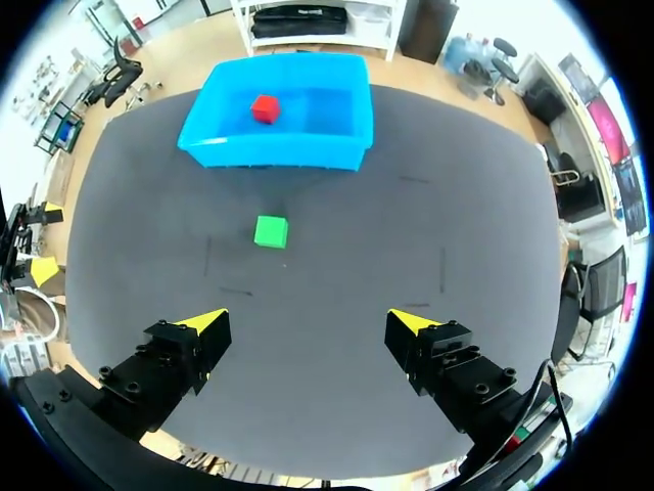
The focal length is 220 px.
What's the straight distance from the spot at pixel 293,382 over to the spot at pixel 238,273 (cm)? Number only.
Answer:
15.2
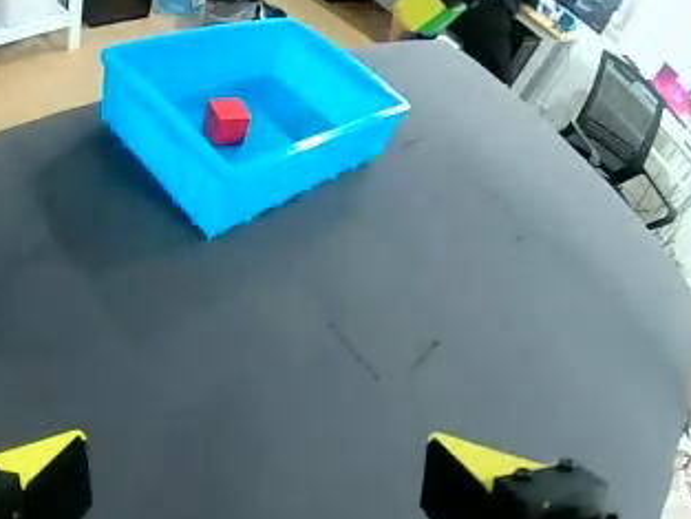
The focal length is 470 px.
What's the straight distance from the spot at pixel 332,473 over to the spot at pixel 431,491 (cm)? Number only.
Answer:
17.0
